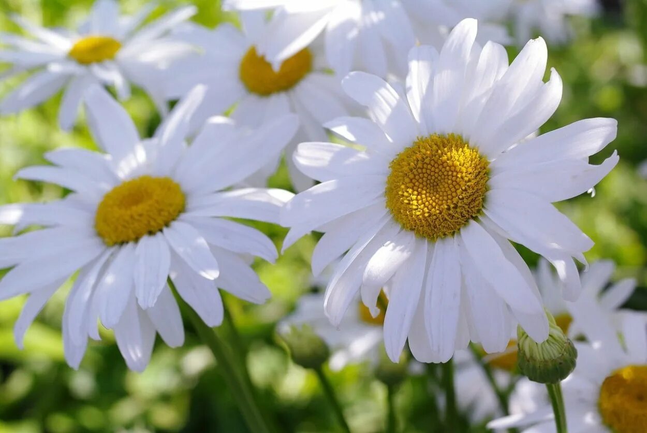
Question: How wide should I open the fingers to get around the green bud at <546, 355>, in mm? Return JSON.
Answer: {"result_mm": 15}

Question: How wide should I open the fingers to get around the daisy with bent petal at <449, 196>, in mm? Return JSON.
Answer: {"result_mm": 78}

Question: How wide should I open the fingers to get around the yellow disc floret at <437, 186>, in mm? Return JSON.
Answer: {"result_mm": 24}

